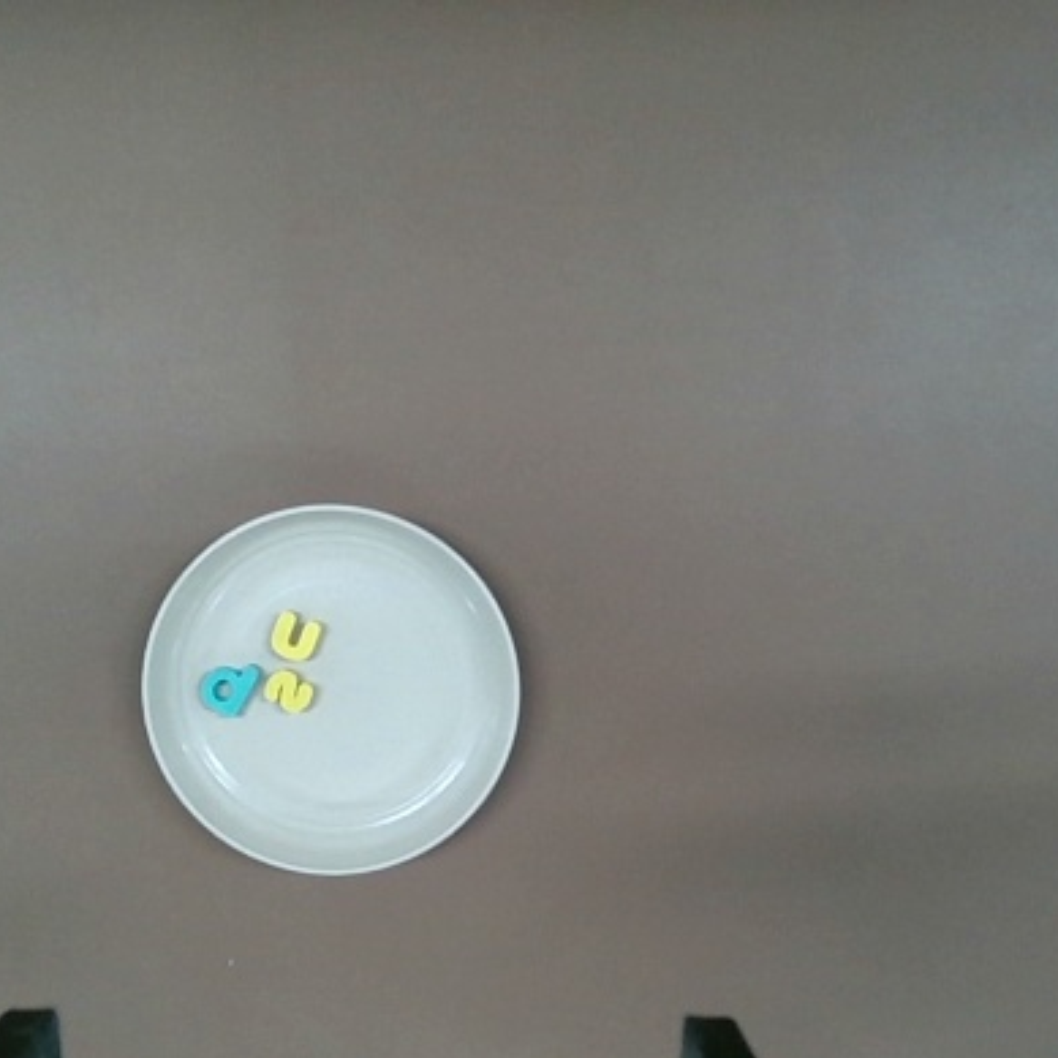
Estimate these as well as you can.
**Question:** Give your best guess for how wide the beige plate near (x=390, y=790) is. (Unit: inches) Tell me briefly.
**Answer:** Something like 7.8 inches.

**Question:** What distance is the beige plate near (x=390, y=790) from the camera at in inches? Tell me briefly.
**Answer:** 22.9 inches.

